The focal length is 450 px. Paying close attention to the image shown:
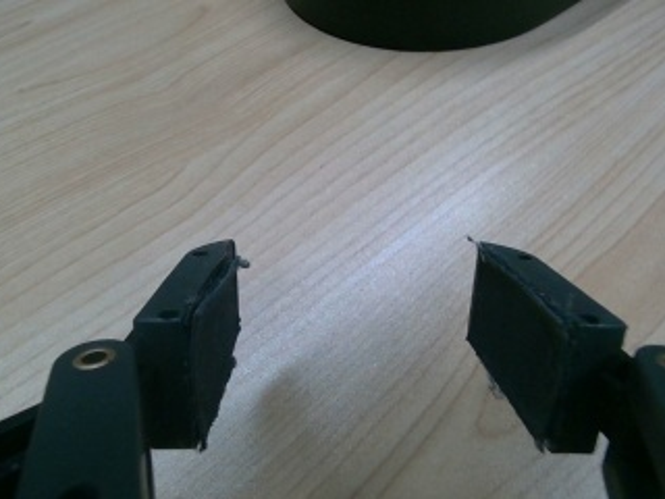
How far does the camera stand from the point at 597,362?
0.07 meters

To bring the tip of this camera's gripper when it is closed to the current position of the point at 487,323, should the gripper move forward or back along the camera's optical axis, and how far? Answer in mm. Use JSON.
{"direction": "back", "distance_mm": 22}

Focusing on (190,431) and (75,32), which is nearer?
(190,431)

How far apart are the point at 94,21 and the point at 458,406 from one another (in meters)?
0.25

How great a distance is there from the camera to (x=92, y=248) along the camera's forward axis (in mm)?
147

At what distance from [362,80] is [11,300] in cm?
15.2

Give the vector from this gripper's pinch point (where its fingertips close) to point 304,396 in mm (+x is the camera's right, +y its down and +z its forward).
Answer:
(-12, 31, 4)

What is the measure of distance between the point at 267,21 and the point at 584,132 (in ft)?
0.49

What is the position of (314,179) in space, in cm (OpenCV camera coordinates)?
(-0.6, -2.5, 16.0)

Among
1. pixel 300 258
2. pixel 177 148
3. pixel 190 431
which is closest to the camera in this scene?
pixel 190 431

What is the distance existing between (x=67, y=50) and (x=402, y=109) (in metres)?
0.16

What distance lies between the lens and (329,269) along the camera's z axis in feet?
0.46

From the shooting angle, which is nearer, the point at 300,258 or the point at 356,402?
the point at 356,402

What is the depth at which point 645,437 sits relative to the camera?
0.06 meters

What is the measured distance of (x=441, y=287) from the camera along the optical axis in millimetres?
134

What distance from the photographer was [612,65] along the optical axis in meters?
0.19

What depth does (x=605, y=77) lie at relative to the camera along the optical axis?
18.2 centimetres

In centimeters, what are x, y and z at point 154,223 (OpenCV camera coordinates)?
(-6.1, -0.9, 15.1)

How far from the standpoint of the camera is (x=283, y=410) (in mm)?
116

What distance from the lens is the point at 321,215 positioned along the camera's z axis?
151 millimetres

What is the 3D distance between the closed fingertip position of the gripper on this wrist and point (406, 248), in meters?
0.04

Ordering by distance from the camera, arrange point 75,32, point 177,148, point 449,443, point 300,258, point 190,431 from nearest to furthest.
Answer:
point 190,431 < point 449,443 < point 300,258 < point 177,148 < point 75,32

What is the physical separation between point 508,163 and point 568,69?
0.06 metres

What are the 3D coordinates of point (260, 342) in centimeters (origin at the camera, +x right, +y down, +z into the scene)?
(-2.0, 2.6, 12.7)

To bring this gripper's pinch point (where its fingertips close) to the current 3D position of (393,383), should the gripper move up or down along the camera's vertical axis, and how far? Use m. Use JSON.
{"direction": "down", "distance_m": 0.028}

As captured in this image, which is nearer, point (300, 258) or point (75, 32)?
point (300, 258)

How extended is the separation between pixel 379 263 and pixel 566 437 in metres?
0.07
